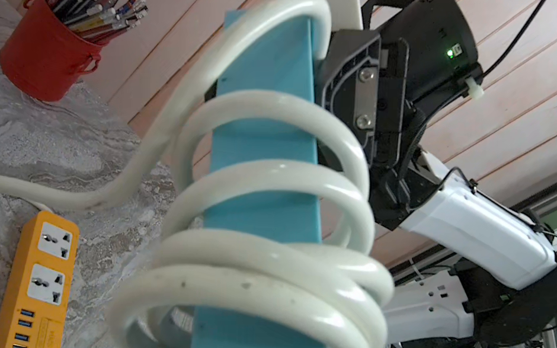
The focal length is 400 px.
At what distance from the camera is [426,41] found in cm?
28.0

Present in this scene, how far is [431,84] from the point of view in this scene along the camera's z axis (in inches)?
11.13

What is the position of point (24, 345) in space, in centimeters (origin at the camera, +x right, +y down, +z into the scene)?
(-22.5, 14.2, 33.7)

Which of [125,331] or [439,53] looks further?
[439,53]

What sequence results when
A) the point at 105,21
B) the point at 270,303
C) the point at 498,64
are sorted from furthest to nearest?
the point at 498,64 > the point at 105,21 > the point at 270,303

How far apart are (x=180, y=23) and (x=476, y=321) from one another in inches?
23.07

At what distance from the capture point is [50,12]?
0.47 m

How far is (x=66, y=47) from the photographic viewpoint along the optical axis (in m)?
0.49

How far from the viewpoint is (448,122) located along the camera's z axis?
0.70 m

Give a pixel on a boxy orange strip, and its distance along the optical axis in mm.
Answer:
(35, 293), 368 mm

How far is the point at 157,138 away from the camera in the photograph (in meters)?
0.12

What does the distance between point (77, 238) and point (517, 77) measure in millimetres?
678

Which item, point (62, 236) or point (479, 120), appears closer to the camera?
point (62, 236)

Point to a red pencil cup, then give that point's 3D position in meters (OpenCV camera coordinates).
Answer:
[43,55], at (-0.297, -0.139, 0.499)

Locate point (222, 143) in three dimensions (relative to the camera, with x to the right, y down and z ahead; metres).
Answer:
(-0.016, -0.008, 0.114)

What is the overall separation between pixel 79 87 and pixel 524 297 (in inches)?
25.70

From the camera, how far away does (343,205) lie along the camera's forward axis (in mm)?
105

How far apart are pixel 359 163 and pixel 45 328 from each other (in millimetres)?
372

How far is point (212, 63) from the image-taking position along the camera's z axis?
116 millimetres
